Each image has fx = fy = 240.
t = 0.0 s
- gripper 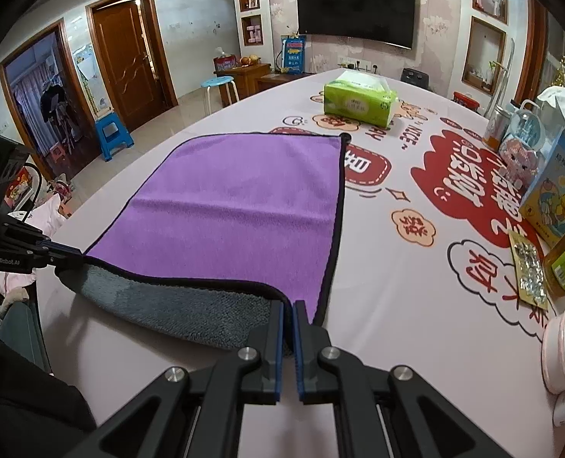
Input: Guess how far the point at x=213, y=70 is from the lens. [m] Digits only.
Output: 3.05
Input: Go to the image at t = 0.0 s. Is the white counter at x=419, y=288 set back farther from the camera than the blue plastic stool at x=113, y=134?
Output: No.
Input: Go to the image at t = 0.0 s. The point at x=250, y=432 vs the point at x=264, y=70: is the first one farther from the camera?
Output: No.
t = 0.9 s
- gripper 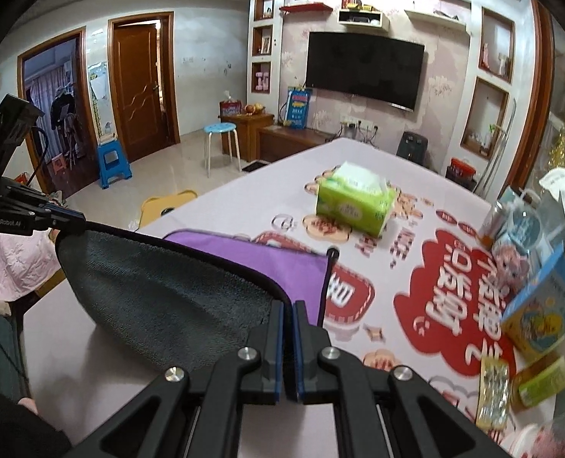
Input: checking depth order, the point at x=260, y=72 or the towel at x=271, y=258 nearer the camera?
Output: towel at x=271, y=258
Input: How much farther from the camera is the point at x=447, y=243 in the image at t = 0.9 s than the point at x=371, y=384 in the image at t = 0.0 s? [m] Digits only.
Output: 0.35
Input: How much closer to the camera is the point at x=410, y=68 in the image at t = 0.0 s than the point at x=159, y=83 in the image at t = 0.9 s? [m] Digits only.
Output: 1.23
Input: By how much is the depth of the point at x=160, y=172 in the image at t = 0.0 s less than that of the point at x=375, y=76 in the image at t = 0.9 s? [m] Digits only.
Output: 1.27
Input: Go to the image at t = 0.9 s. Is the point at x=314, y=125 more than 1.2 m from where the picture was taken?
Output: Yes.
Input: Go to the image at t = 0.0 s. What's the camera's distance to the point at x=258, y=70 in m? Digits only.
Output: 2.05
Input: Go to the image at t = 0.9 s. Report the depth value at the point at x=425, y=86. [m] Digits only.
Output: 1.41
